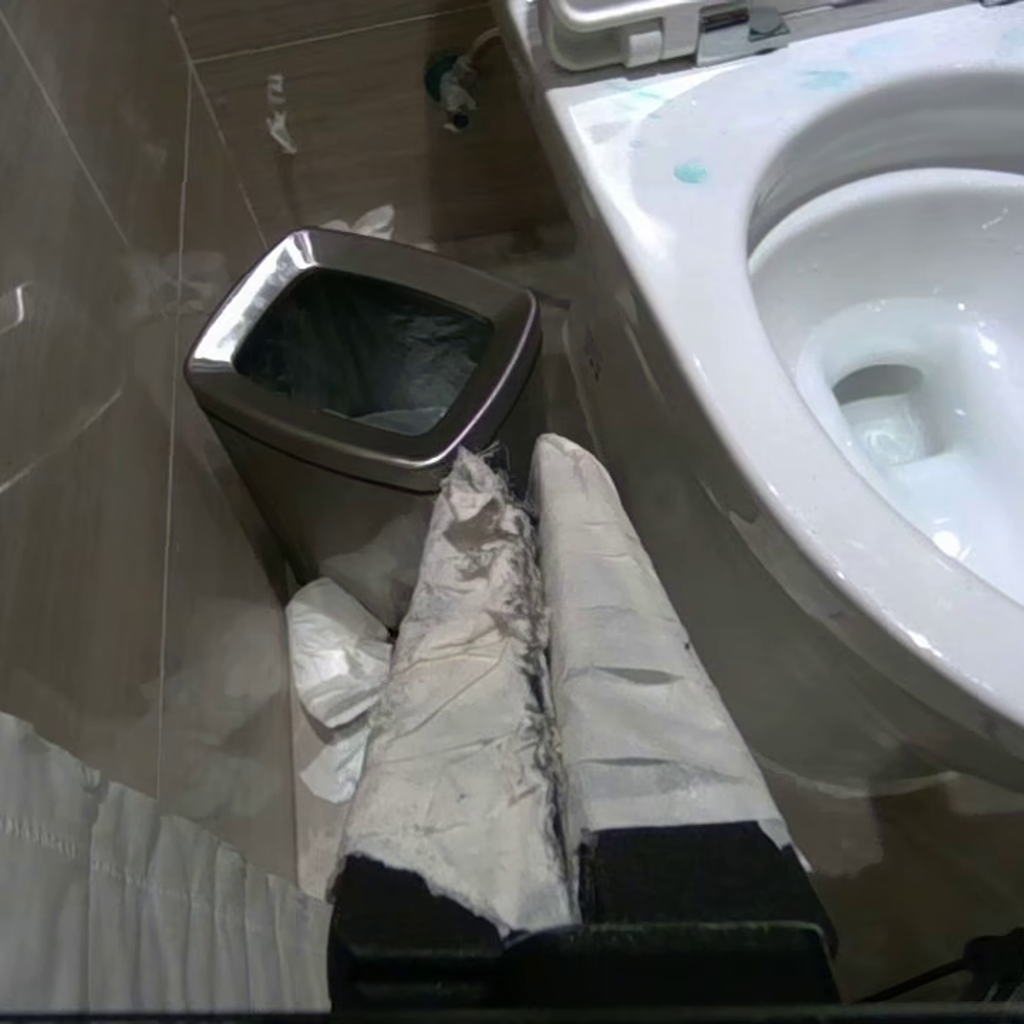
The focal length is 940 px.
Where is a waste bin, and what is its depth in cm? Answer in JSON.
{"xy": [359, 367], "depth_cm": 78.4}
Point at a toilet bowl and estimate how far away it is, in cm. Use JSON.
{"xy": [953, 343], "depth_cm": 64.1}
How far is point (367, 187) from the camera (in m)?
1.076
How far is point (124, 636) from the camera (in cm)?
53.2
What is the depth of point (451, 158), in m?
1.053
